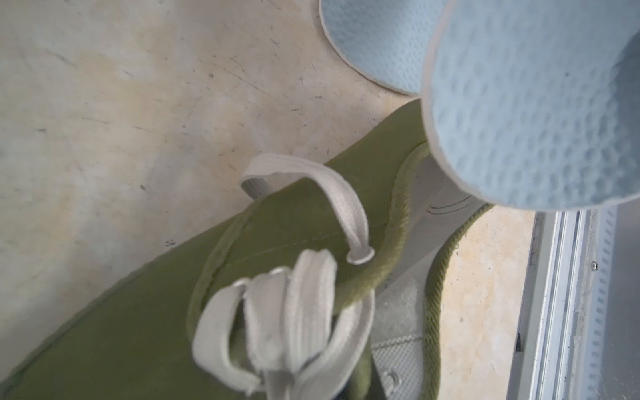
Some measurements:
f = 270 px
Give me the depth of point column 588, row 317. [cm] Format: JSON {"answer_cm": 25}
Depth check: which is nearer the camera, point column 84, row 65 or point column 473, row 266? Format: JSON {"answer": "point column 84, row 65"}
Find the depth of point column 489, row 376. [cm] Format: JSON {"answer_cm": 20}
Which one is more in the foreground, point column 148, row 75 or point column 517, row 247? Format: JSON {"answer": "point column 148, row 75"}
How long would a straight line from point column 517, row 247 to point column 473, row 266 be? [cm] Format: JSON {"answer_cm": 6}
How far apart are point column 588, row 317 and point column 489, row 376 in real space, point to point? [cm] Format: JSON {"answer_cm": 15}
